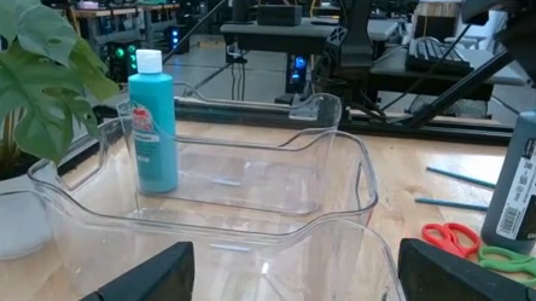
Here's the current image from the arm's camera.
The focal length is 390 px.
> Shove the plant toward the light blue bottle at <151, 85>: does it go left or right in this picture? Answer in JSON.
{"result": "right"}
> Which direction should the plant be pushed, toward the camera or away from the camera, so it ends up the same distance from the lens as the light blue bottle at <151, 85>? Answer in JSON.
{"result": "away from the camera"}
> Claim one: the light blue bottle at <151, 85> sits left of the plant. Claim two: the light blue bottle at <151, 85> sits right of the plant. Which claim is true, the first claim or the second claim? Answer in JSON.
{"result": "the second claim"}
> If an ultrasonic sensor beside the lens pinged both, which echo would return last: the light blue bottle at <151, 85> or the plant? Answer in JSON.
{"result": "the light blue bottle"}
